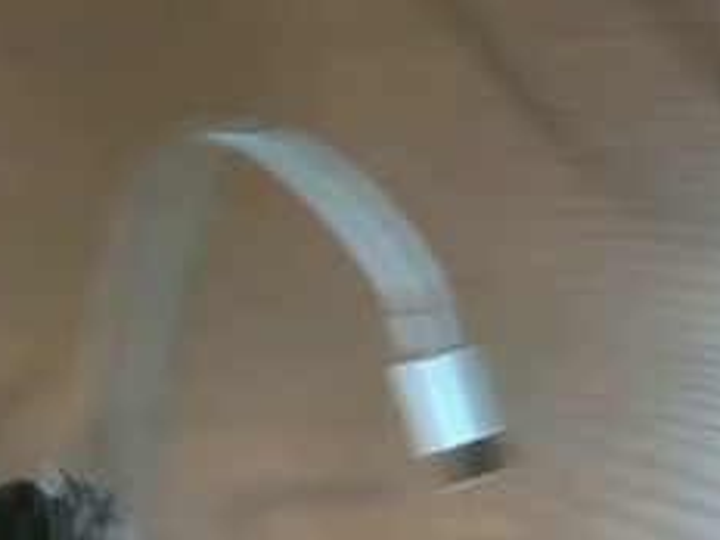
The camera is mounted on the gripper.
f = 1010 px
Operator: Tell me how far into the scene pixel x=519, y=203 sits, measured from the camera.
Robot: I'd say 26.6 centimetres.
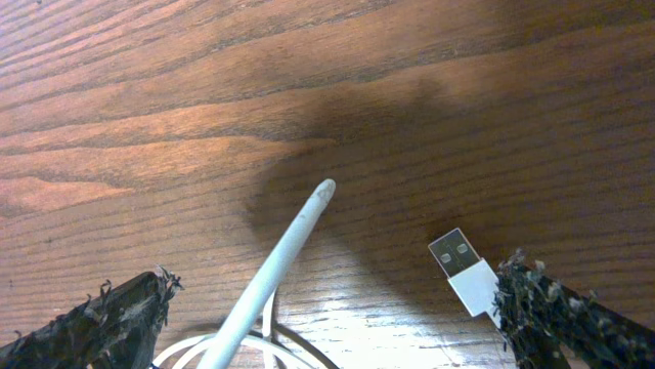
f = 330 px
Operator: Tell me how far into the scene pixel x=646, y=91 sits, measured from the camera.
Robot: I'd say 9.7 centimetres.
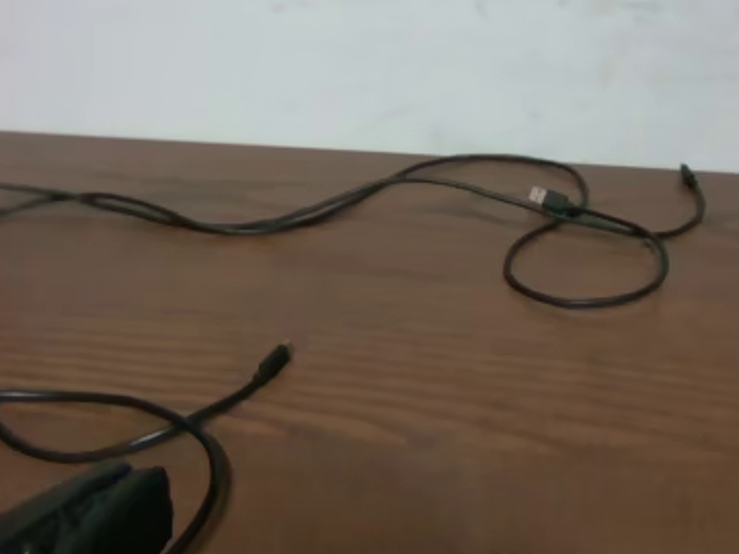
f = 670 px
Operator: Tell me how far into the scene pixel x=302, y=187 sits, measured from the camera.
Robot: I'd say 56.1 centimetres.
